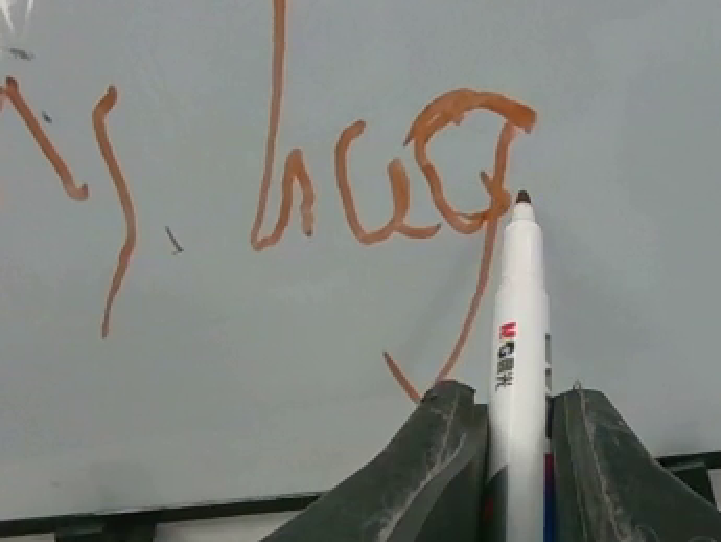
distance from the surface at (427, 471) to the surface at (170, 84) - 0.12 m
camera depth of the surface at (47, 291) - 0.23 m
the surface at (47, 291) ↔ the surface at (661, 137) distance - 0.14 m
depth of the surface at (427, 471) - 0.10 m
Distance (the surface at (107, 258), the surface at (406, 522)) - 0.15 m
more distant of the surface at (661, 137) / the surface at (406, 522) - The surface at (661, 137)
